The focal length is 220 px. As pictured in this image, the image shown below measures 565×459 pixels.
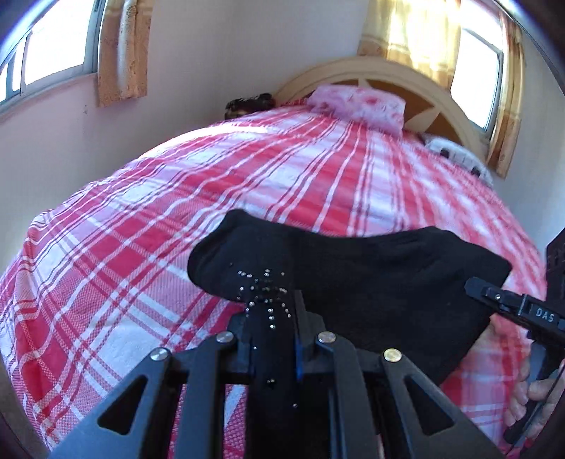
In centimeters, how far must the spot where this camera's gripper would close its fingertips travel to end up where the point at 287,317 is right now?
3.5

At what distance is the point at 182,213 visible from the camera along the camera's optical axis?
23.0 centimetres

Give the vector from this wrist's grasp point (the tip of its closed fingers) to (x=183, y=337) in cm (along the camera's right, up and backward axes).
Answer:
(-6.5, -3.3, 0.0)

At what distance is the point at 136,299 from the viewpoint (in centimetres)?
14.3

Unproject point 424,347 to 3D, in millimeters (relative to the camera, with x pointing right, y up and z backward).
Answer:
(117, -84, -125)

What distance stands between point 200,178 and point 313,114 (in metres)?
0.873

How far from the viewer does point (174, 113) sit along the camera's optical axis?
1.157m

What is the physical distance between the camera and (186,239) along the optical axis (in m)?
0.200

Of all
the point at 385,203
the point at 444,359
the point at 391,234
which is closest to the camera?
the point at 444,359

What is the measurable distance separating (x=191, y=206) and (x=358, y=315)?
213mm

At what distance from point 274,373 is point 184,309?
0.329 ft

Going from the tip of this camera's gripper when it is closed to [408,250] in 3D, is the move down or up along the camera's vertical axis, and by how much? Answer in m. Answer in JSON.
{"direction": "up", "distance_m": 0.024}

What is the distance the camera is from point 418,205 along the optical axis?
33.0 cm

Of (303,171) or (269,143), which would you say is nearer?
(303,171)

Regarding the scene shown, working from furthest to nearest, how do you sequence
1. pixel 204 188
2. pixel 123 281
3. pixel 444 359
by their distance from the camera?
pixel 204 188
pixel 123 281
pixel 444 359

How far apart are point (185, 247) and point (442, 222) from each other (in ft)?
1.329

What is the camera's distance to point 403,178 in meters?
0.423

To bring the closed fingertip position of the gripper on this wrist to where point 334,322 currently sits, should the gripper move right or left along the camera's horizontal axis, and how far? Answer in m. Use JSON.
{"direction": "right", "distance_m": 0.041}

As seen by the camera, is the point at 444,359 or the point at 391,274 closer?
the point at 444,359

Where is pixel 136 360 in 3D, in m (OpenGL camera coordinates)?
(-0.097, -0.083, -0.110)

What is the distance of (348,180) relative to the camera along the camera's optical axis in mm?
354

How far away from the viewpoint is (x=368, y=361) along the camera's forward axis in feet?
0.235

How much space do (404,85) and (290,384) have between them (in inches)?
68.74

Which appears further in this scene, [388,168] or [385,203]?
[388,168]

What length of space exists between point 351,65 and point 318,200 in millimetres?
1515

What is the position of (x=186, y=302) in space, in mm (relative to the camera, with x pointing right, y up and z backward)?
(-69, -48, -152)

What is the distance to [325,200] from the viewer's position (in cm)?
29.5
